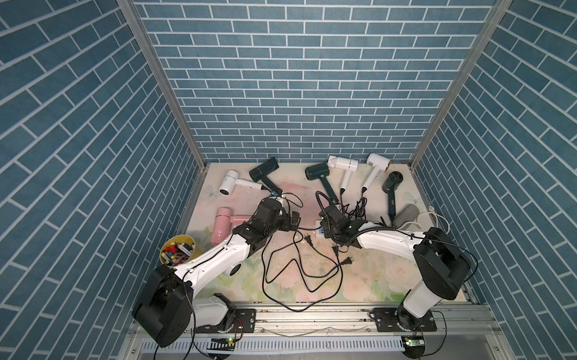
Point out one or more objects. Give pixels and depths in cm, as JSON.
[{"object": "dark teal round hair dryer", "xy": [394, 178], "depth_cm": 102.7}]
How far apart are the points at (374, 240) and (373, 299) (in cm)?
35.8
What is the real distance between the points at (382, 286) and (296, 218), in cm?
42.8
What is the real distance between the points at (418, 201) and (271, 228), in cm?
78.4
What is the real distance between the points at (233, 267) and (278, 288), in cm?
18.3
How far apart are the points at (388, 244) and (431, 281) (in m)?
0.11
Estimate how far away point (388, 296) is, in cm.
81.0
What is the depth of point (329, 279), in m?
0.84
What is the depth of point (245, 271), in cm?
86.3
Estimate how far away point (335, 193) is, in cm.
108.5
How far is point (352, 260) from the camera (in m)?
0.88
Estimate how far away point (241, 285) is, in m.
0.83
